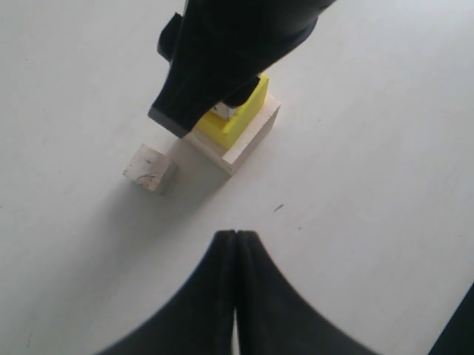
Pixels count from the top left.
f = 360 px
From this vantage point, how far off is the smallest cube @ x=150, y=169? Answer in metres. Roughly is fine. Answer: ~0.39 m
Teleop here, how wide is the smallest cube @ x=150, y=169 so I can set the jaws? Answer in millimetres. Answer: ~45 mm
